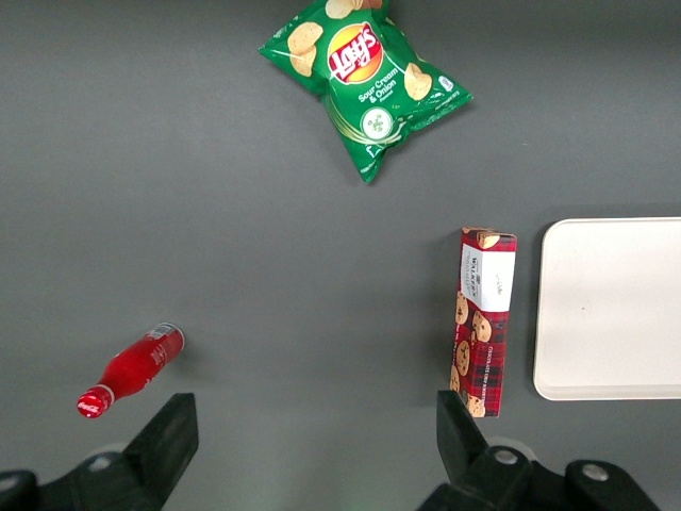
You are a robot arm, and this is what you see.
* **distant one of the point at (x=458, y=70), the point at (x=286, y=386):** the point at (x=286, y=386)
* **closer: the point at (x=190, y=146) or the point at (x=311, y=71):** the point at (x=311, y=71)
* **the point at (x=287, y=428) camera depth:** 63 centimetres
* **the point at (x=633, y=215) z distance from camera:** 56 centimetres
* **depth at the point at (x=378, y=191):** 56 centimetres
